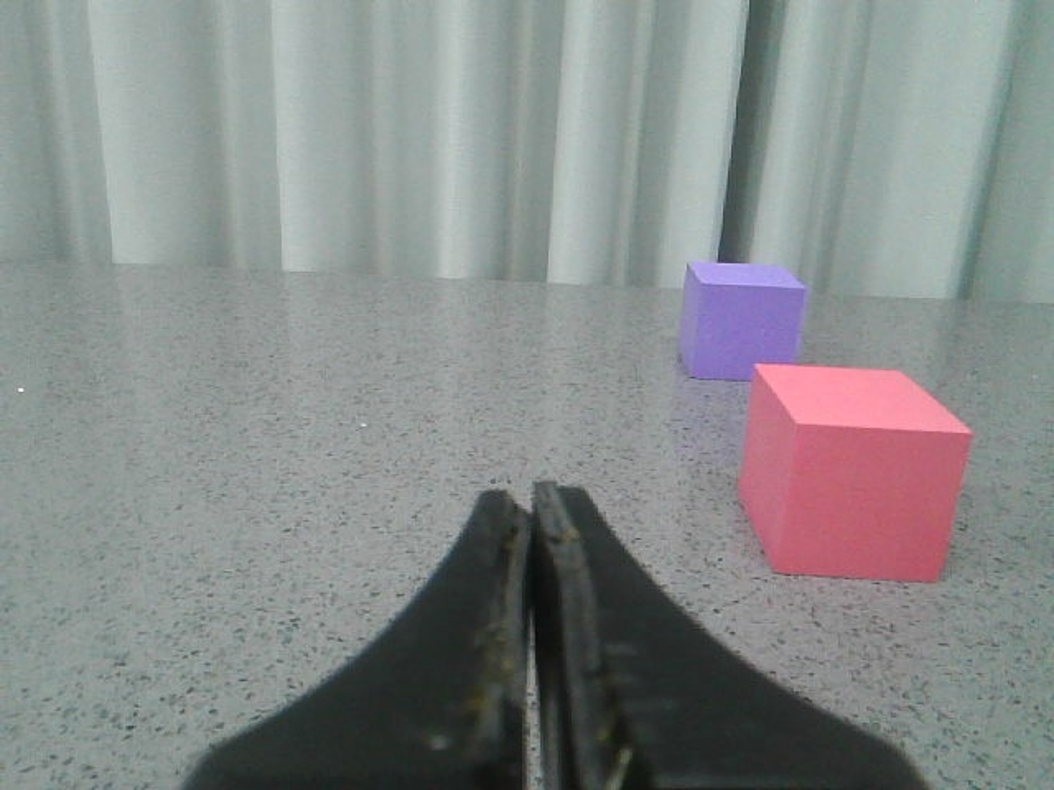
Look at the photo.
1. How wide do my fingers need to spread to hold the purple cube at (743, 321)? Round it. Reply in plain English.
Something like 7cm.
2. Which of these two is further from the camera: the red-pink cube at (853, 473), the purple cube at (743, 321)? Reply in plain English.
Probably the purple cube.
